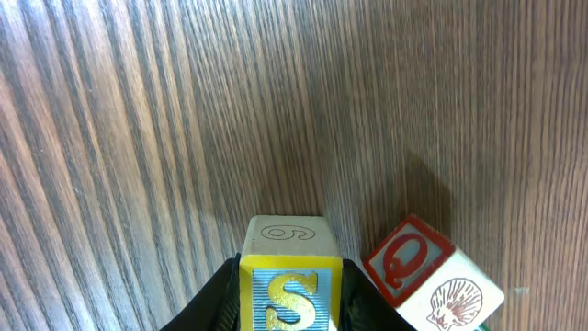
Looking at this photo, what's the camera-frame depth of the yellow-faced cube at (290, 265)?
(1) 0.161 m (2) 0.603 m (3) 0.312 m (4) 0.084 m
4
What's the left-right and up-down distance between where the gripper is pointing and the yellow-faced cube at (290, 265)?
0.000 m to the right; 0.011 m up
